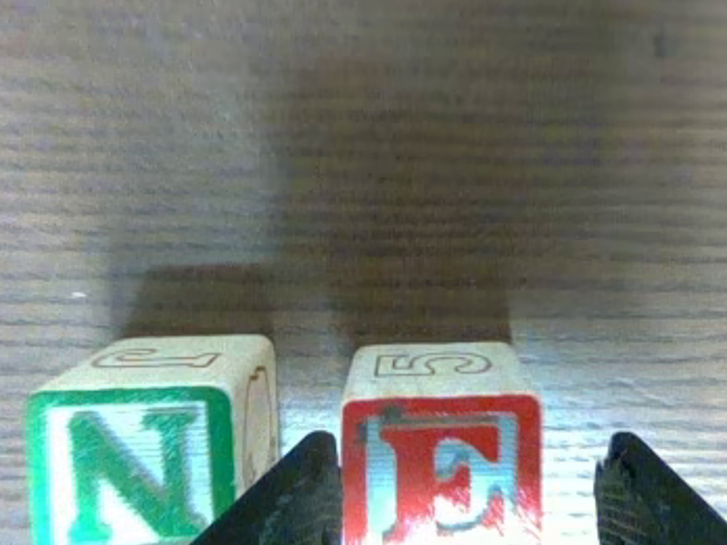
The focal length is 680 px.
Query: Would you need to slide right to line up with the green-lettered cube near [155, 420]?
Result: no
